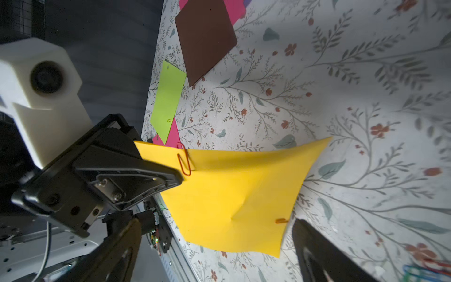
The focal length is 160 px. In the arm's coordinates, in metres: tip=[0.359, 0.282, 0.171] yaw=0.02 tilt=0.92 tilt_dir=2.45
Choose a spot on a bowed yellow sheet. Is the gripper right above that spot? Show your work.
Bowed yellow sheet: at (238, 192)
Going straight down, the gripper lands at: (306, 188)
Error right in the image ≈ -0.022 m
Error up in the image ≈ 0.008 m (measured in the arm's xy plane; from this camera angle, the point appears below the landing spot)
Image right, in the arm's axes = (cos(yaw), sin(yaw)) = (cos(0.02), sin(0.02)) = (1.000, 0.020)
Image up, in the arm's axes = (-sin(yaw), cos(yaw)) = (-0.020, 1.000)
Move = error right × image right + error up × image up = -0.022 × (1.000, 0.020) + 0.008 × (-0.020, 1.000) = (-0.022, 0.008) m
Target = tip + move = (0.359, 0.282) + (-0.022, 0.008) = (0.337, 0.290) m
Distance to move = √((-0.022)² + 0.008²) = 0.023 m
Lined up (within 0.02 m)? 0.023 ≥ 0.02, so no
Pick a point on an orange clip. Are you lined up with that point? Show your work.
Orange clip: at (188, 162)
Going straight down, the gripper lands at: (306, 188)
Error right in the image ≈ -0.038 m
Error up in the image ≈ 0.034 m
Image right, in the arm's axes = (cos(yaw), sin(yaw)) = (cos(0.02), sin(0.02)) = (1.000, 0.020)
Image up, in the arm's axes = (-sin(yaw), cos(yaw)) = (-0.020, 1.000)
Move = error right × image right + error up × image up = -0.038 × (1.000, 0.020) + 0.034 × (-0.020, 1.000) = (-0.039, 0.033) m
Target = tip + move = (0.359, 0.282) + (-0.039, 0.033) = (0.320, 0.315) m
Distance to move = √((-0.039)² + 0.033²) = 0.051 m
Lined up (within 0.02 m)? 0.051 ≥ 0.02, so no
